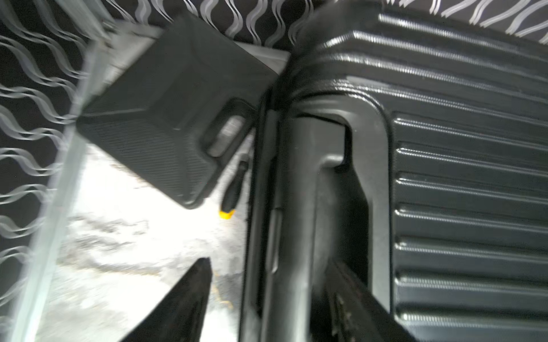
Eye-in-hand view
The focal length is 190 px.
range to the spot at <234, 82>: 277 millimetres
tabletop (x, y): <119, 212>
